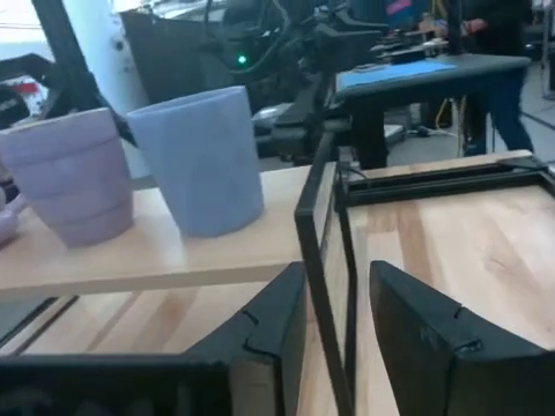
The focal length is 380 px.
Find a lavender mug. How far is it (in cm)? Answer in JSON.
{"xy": [67, 173], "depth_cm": 28.5}
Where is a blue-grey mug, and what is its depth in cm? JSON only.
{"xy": [202, 162], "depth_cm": 25.9}
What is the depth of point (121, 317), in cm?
47.2
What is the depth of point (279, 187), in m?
0.361
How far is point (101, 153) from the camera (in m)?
0.298
